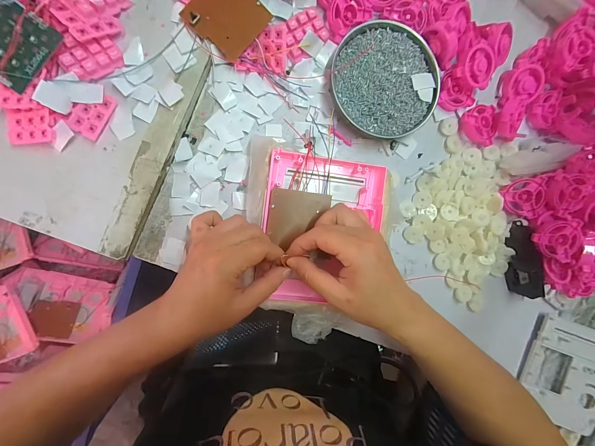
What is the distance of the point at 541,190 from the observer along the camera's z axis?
355mm

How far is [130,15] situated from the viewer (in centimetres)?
30.0

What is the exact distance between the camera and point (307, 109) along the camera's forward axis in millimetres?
340

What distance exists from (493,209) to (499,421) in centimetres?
24.2

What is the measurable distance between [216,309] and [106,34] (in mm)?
310

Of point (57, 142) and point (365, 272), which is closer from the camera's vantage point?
point (365, 272)

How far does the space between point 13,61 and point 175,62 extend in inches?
5.77

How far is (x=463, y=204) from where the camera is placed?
357mm

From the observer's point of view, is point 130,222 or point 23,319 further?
point 23,319

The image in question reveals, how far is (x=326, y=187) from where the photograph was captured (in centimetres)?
30.9

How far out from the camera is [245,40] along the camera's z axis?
31.3 centimetres

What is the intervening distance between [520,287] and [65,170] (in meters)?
0.574

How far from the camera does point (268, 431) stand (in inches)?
8.61

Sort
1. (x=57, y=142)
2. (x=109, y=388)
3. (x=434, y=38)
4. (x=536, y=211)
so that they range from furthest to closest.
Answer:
1. (x=536, y=211)
2. (x=434, y=38)
3. (x=57, y=142)
4. (x=109, y=388)

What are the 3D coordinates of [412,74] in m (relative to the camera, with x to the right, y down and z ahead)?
(0.143, -0.184, 0.340)

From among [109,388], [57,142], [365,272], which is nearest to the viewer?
[365,272]

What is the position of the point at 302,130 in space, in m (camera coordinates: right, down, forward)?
(0.006, -0.115, 0.342)

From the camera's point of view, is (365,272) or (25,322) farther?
(25,322)

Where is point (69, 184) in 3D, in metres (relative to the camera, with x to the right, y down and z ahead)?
(-0.250, -0.042, 0.301)

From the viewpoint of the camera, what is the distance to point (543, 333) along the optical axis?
0.381m

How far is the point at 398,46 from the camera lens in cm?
33.8

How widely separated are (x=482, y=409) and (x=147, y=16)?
52.4 cm

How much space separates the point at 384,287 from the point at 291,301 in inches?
4.63
